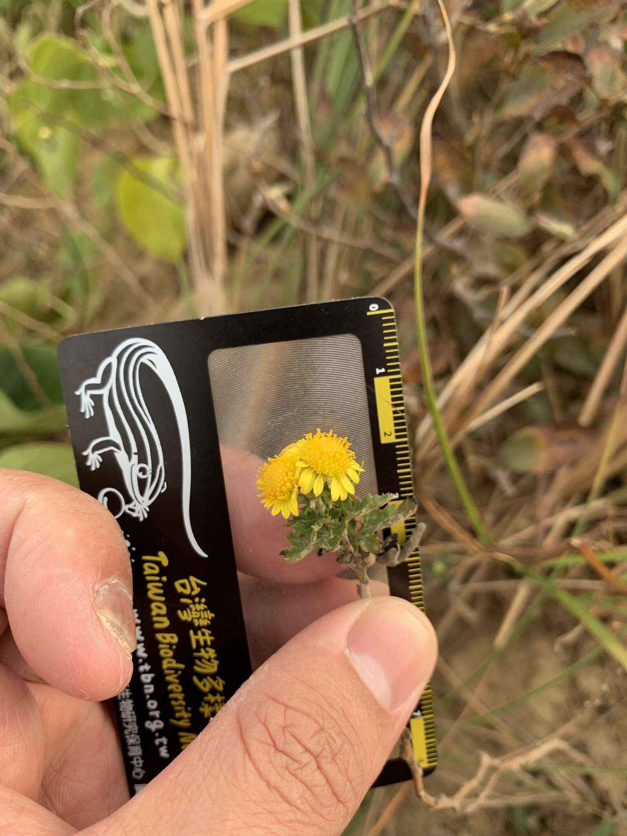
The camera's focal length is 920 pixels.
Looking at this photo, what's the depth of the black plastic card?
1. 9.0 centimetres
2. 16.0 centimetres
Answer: 2
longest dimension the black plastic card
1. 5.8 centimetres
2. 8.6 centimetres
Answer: 2
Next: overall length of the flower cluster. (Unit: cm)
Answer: 1.6 centimetres
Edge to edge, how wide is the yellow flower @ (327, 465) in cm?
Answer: 1.1 centimetres
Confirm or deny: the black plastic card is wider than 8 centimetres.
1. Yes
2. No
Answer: 2
